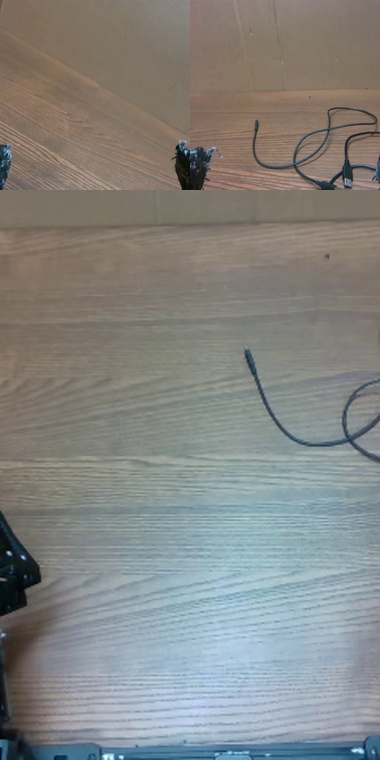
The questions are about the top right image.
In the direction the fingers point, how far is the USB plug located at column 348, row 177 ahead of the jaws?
Approx. 12.8cm.

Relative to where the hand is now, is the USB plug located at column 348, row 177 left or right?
The USB plug located at column 348, row 177? right.

